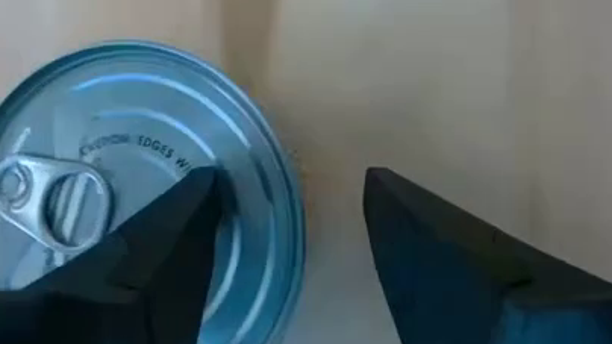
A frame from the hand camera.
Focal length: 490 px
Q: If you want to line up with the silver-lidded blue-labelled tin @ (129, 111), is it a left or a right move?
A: left
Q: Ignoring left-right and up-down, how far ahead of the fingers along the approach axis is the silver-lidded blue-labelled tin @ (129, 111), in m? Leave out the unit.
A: 0.006
